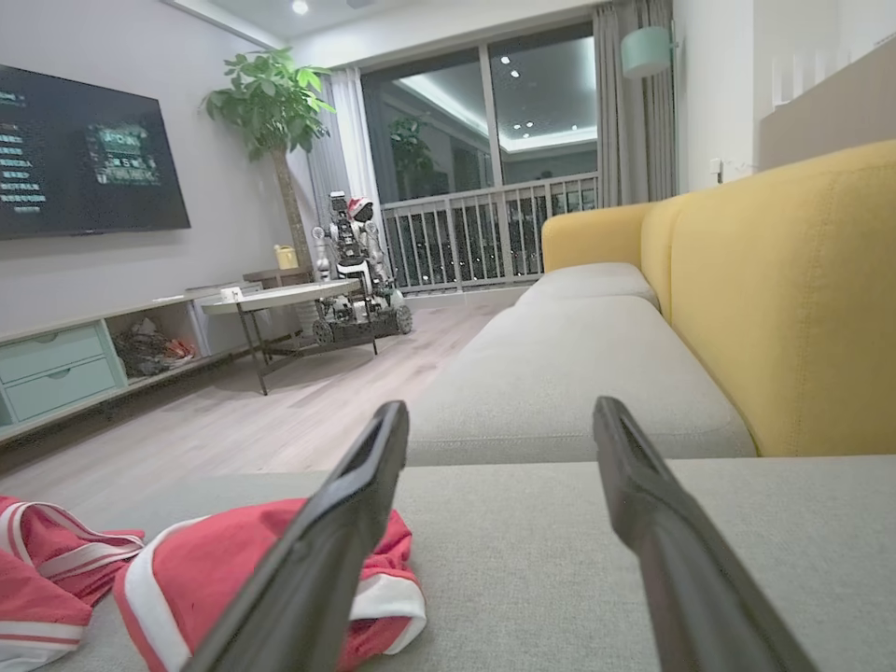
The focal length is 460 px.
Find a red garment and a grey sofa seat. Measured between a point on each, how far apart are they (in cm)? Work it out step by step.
Red garment: pixel (183, 580), depth: about 24.1 cm
Grey sofa seat: pixel (561, 353), depth: about 94.7 cm
Gap across the image: about 34.0 cm
Depth gap = 94.7 - 24.1 = 70.6 cm
Total distance = sqrt(gap across the image^2 + depth gap^2) = sqrt(34.0^2 + 70.6^2) = 78.4 cm
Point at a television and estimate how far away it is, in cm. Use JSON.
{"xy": [34, 150], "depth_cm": 196.2}
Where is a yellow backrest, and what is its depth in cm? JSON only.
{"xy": [876, 264], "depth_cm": 49.7}
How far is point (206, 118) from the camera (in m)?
2.985
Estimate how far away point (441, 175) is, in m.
4.140
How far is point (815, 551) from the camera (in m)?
0.319
